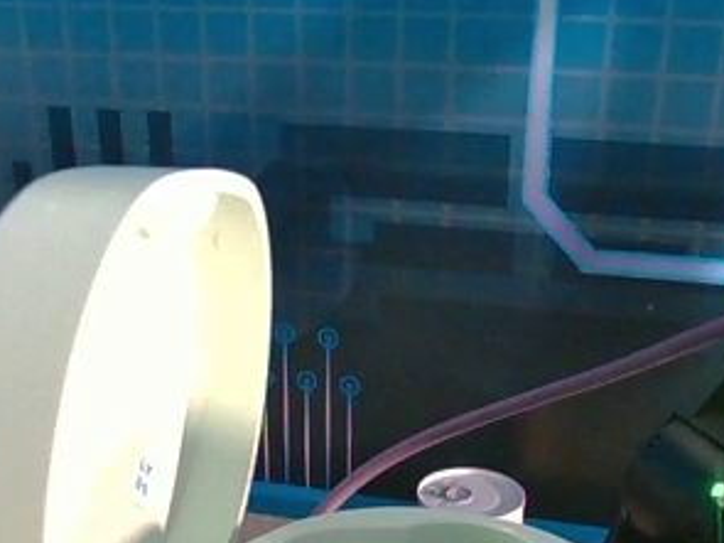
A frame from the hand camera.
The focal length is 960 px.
Prompt: From where this photo was taken, how far away is the spot at column 462, row 65?
[a] 1.26 m
[b] 0.68 m
Response: b

Prompt: quick q: the spot at column 165, row 94 under 1 m from the cam?
[a] No
[b] Yes
Response: b

Prompt: What's the distance to the spot at column 577, row 42 from the camera position?
[a] 0.32 m
[b] 1.34 m
[c] 2.73 m
[d] 0.66 m
Response: d

Prompt: Work out how far the spot at column 344, row 195 is from the camera's viewpoint.
[a] 0.73 m
[b] 3.14 m
[c] 0.35 m
[d] 1.52 m
Response: a

Prompt: For this image, determine the depth of the spot at column 514, row 200.
[a] 0.33 m
[b] 0.16 m
[c] 0.70 m
[d] 0.07 m
Response: c

